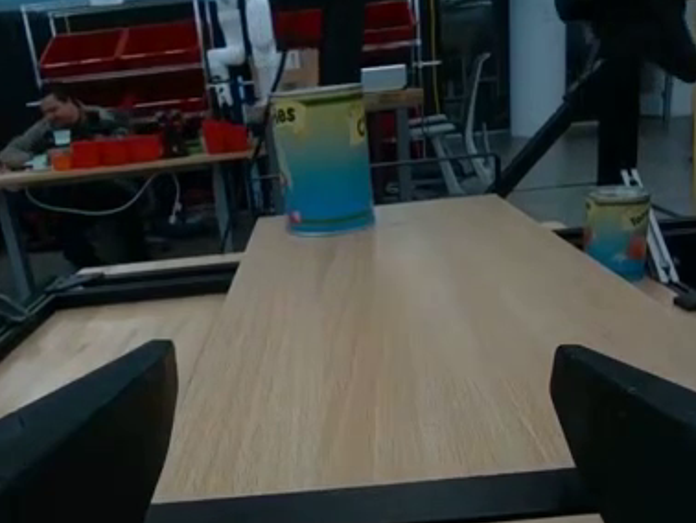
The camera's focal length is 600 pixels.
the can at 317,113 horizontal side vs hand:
Left
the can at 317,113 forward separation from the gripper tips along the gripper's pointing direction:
31.3 cm
